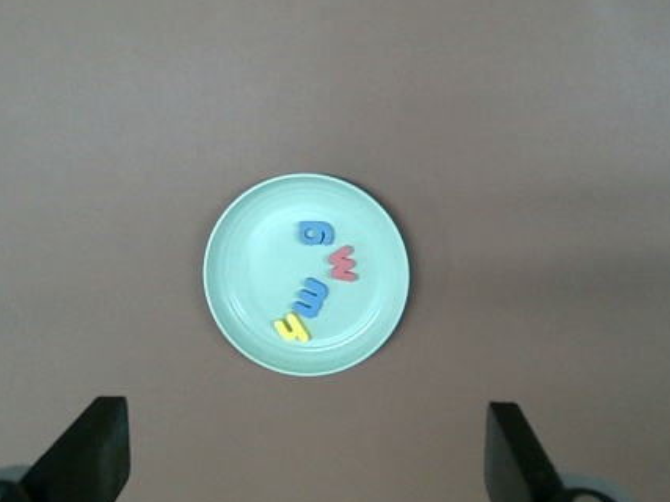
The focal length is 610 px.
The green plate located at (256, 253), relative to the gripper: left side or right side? Left
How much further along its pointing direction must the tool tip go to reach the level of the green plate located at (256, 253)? 44.2 centimeters
